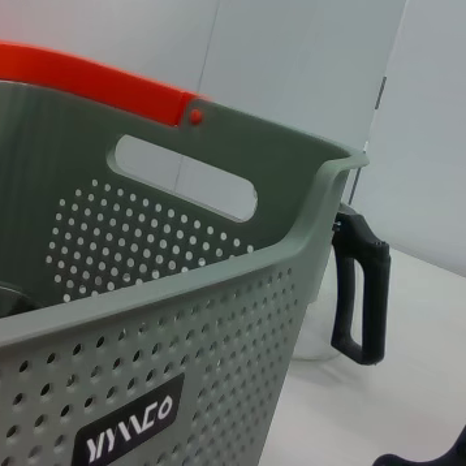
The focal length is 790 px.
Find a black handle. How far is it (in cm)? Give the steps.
Position in the image: (354, 241)
Edge pixels: (359, 363), (361, 216)
Size in the image = sqrt((361 - 359)^2 + (363 - 216)^2) = 147 px
Real size: about 10.9 cm
Distance = focal length * real size / size in the image = 790 * 10.9 / 147 = 58.6 cm
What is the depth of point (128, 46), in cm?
61.4
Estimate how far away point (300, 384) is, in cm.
57.5
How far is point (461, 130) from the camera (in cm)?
96.9
